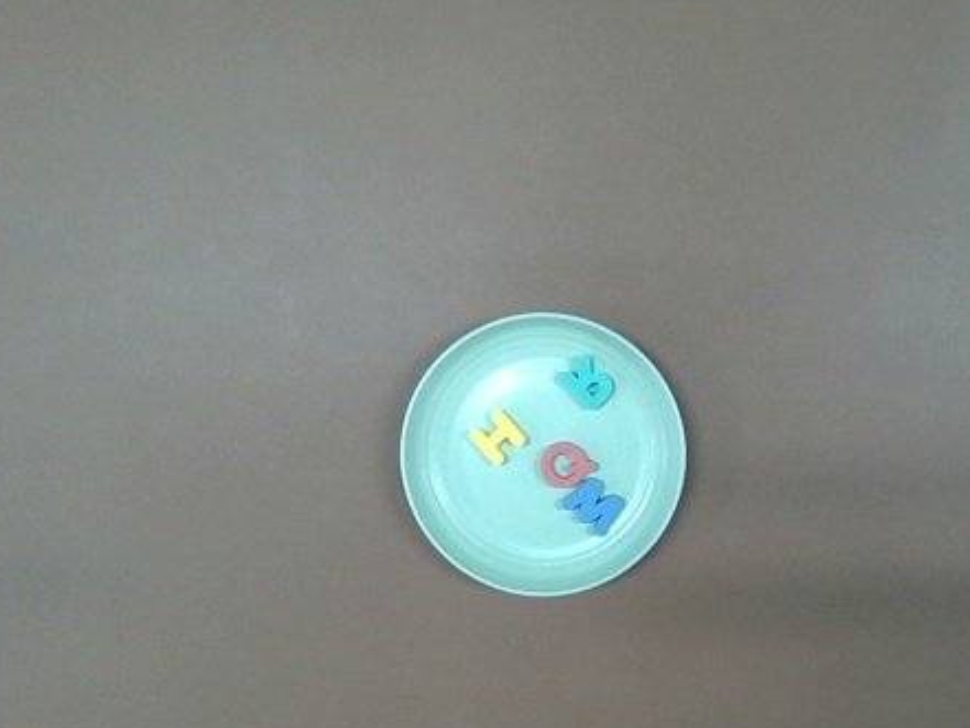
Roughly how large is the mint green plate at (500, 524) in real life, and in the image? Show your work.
Physical size ≈ 19.9 cm
Edge pixels: (401, 454), (685, 454)
Size in pixels = 685 - 401 = 284 px
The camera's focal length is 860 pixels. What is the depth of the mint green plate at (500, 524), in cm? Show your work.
Distance = focal length * physical size / size in pixels = 860 * 19.9 / 284 = 60.3 cm
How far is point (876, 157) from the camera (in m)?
0.586
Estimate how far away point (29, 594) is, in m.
0.647
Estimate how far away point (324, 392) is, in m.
0.619
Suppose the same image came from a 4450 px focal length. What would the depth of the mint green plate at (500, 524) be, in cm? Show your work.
Distance = focal length * physical size / size in pixels = 4450 * 19.9 / 284 = 311.8 cm
